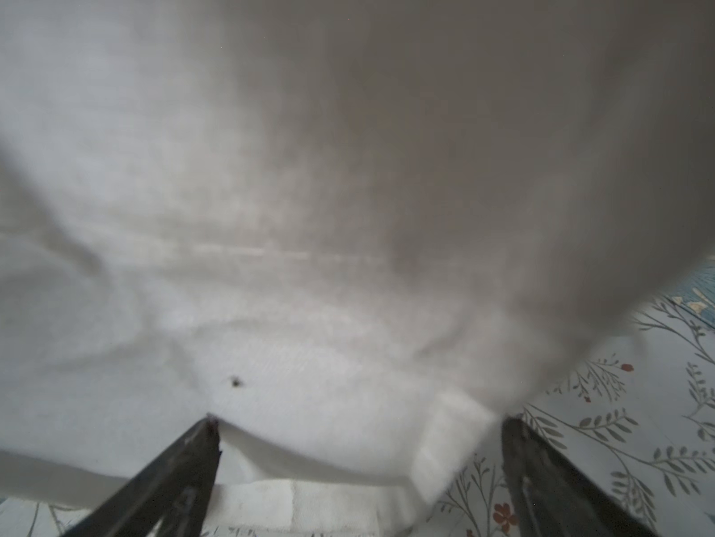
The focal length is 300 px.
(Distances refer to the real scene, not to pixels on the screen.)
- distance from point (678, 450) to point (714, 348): 95 millimeters
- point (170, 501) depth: 66 millimeters
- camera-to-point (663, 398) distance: 209 millimeters
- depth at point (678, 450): 189 millimeters
